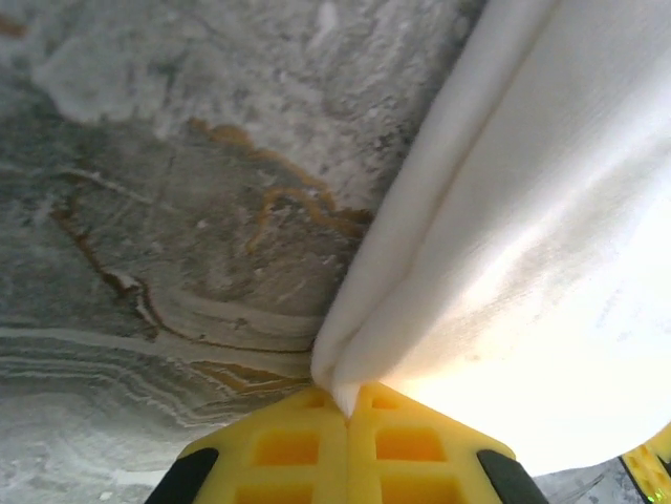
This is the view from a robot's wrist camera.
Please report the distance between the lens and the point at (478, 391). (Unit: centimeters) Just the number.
11.4
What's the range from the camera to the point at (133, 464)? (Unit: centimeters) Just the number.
8.2
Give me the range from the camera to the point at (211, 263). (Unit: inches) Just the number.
2.4
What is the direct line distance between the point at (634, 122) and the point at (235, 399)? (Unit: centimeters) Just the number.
9.0
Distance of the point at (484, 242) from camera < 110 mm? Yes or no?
yes
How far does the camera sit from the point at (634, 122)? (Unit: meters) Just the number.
0.069
